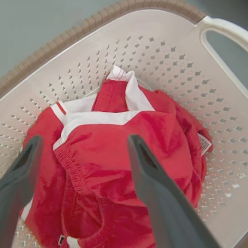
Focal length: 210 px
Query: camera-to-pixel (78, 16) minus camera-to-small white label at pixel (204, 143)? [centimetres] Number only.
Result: 5.4
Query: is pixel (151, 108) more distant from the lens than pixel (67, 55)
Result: yep
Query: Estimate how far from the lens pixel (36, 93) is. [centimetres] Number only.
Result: 19.1
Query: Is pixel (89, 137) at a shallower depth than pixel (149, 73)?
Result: yep
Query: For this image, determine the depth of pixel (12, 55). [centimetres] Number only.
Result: 28.4
